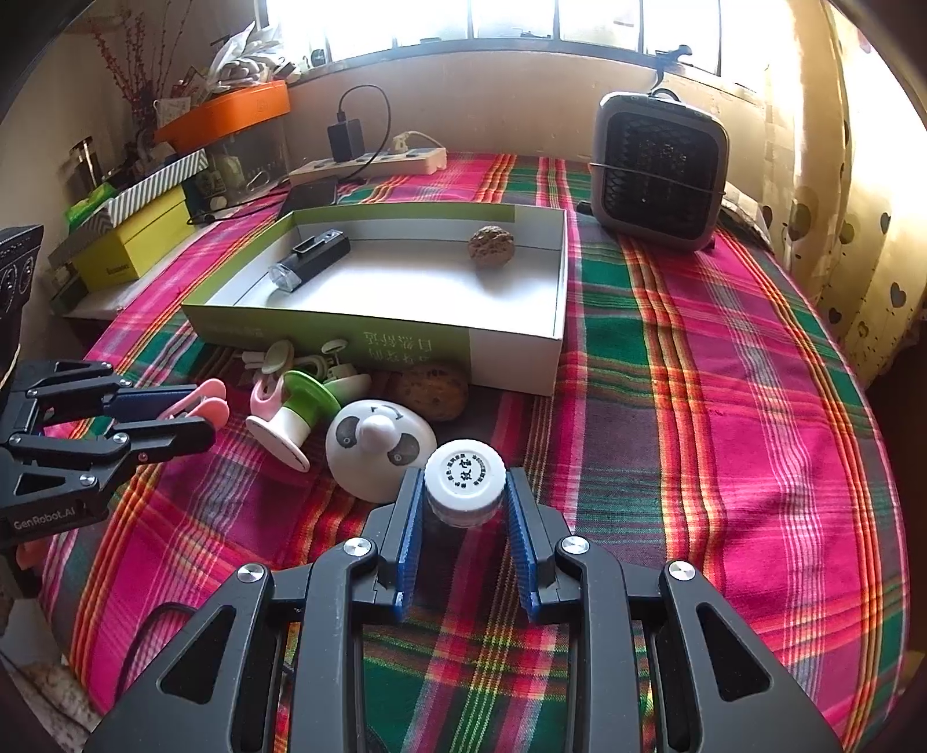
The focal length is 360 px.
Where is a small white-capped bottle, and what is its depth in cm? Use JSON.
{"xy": [464, 481], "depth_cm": 11.2}
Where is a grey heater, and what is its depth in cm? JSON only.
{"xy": [658, 171], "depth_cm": 21.2}
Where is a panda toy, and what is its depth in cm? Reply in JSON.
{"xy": [380, 449], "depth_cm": 12.7}
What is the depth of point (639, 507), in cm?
12.2
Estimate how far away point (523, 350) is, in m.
0.144
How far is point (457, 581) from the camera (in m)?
0.111
